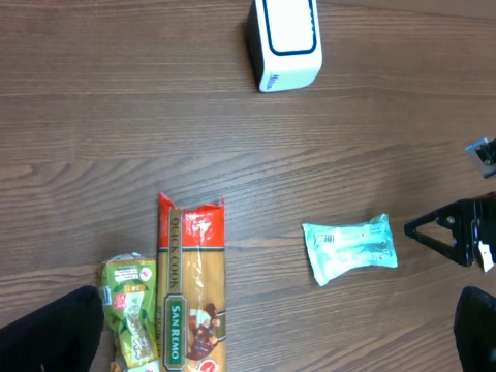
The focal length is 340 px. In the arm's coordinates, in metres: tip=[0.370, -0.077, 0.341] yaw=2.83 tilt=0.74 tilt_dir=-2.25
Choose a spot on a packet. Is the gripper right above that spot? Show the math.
Packet: at (346, 247)
Spot straight below the gripper: (186, 274)
Error right in the picture ≈ 0.220 m
Error up in the picture ≈ 0.036 m
Picture right, in the arm's axes = (cos(yaw), sin(yaw)) = (cos(2.83), sin(2.83)) = (-0.952, 0.307)
Picture up, in the arm's axes = (-sin(yaw), cos(yaw)) = (-0.307, -0.952)
Move = error right × picture right + error up × picture up = 0.220 × (-0.952, 0.307) + 0.036 × (-0.307, -0.952) = (-0.220, 0.033) m
Goal = tip + move = (0.370, -0.077) + (-0.220, 0.033) = (0.150, -0.044) m
Distance to move = √((-0.220)² + 0.033²) = 0.222 m
Lined up (within 0.02 m)? 0.222 ≥ 0.02, so no
